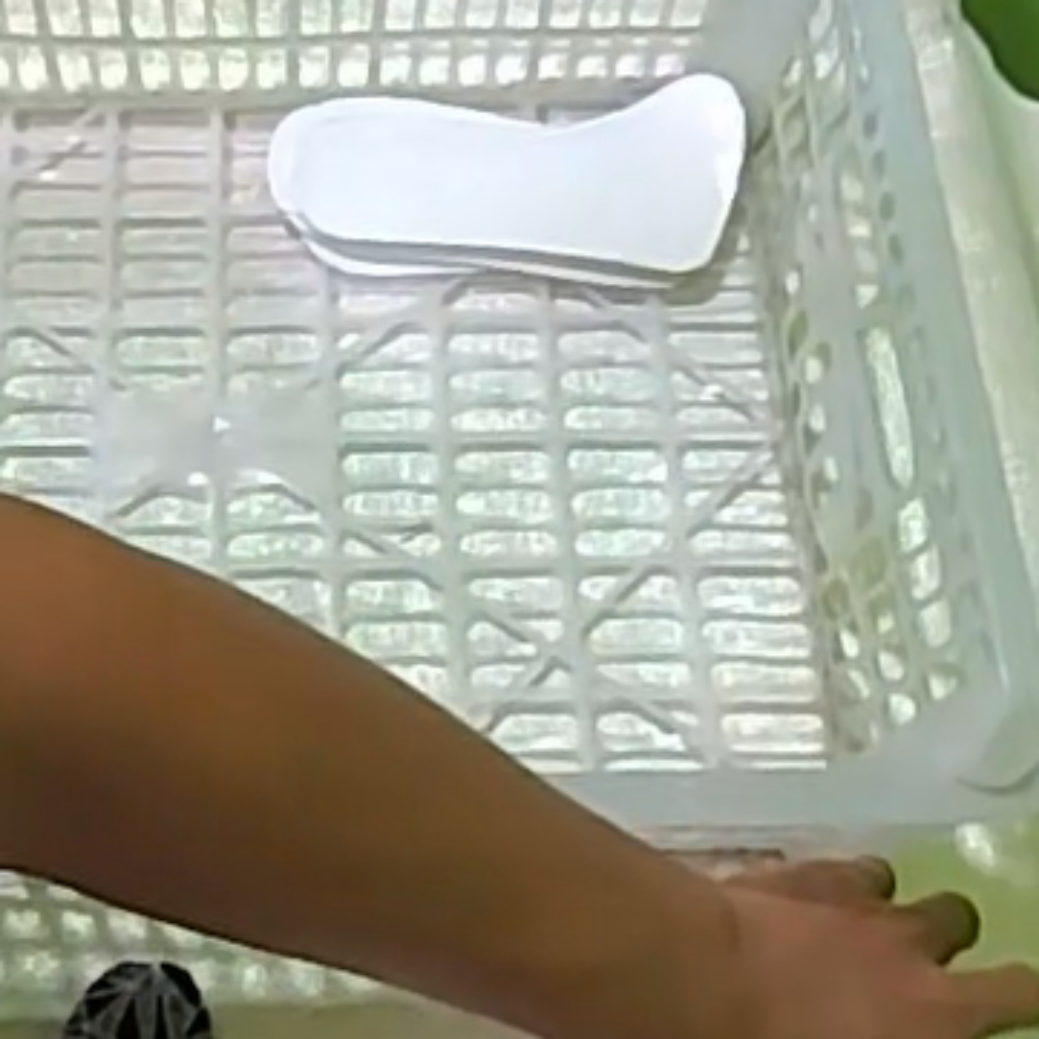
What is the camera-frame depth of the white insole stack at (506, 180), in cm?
66.7
